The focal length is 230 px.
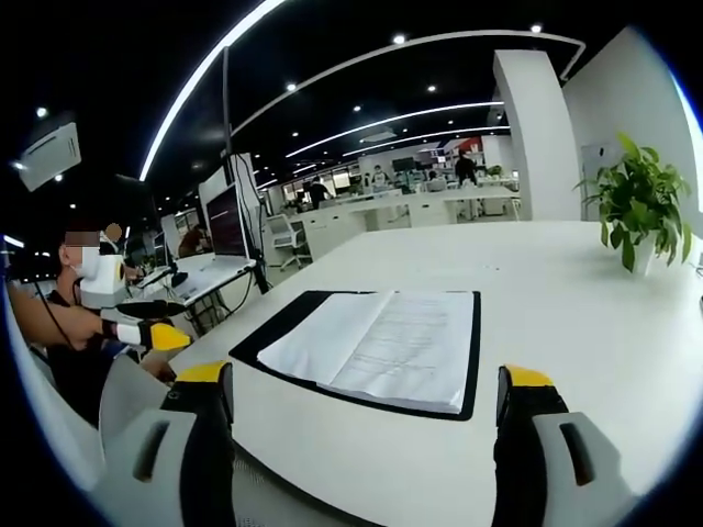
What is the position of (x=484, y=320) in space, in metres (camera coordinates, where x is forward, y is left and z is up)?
(0.377, -0.228, -0.096)

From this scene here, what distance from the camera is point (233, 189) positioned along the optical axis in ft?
1.897

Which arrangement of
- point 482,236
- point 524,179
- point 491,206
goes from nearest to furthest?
point 482,236, point 524,179, point 491,206

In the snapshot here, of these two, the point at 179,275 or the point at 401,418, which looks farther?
the point at 179,275

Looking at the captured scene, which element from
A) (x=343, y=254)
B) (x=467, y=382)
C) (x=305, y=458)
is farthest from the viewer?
(x=343, y=254)

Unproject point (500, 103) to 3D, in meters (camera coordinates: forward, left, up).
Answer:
(3.349, -2.991, 3.536)

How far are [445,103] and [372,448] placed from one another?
5697 millimetres

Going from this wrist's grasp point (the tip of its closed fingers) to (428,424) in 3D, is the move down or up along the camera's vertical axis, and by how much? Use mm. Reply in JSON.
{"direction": "down", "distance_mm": 124}

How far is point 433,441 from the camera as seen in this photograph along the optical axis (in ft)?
0.647

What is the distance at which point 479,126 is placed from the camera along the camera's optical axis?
5.047m

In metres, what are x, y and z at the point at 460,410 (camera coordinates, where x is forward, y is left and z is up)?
(0.220, -0.119, -0.169)

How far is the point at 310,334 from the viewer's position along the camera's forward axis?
459 mm

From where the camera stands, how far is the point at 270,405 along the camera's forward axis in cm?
29.2

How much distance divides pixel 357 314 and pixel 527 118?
287.9 cm

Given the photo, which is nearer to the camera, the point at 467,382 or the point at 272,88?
the point at 467,382

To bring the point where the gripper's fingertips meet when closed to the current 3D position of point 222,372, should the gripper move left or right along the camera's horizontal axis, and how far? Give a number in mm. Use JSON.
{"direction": "left", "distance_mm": 69}

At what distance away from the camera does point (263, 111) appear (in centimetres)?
279.6

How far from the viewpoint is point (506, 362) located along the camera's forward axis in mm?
269

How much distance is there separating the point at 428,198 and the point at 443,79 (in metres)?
2.887

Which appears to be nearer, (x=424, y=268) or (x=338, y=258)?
(x=424, y=268)

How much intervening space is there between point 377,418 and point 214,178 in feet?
16.072

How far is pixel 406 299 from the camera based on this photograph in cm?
50.1

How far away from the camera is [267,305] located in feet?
2.160

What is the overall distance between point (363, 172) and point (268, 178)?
2.517 m

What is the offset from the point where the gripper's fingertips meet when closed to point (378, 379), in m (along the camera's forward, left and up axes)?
(0.174, -0.020, -0.095)

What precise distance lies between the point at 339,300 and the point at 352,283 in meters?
0.103

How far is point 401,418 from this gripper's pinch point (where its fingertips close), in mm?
175
